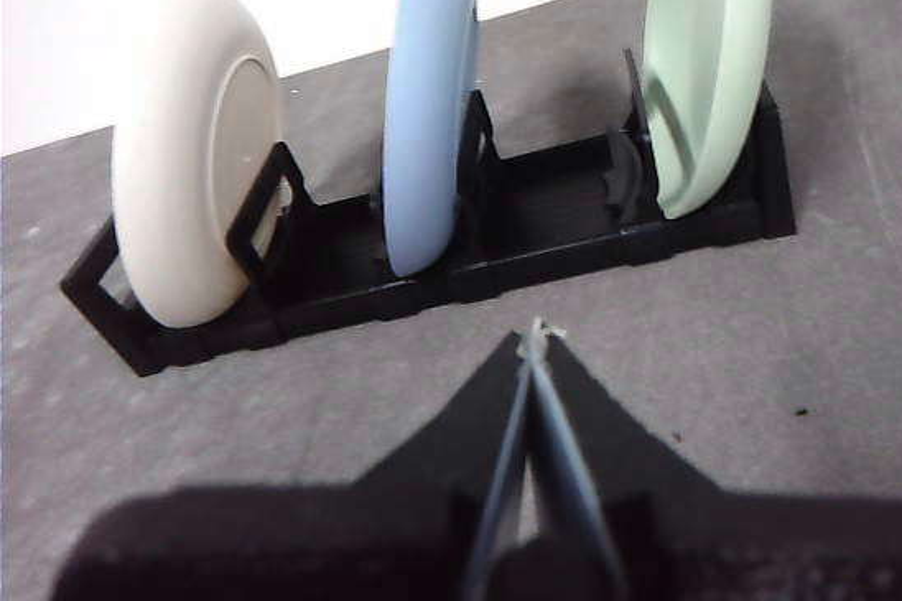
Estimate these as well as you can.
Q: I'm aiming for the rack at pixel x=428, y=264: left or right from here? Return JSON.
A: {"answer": "left"}
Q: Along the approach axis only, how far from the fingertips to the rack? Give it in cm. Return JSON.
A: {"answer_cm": 24.1}
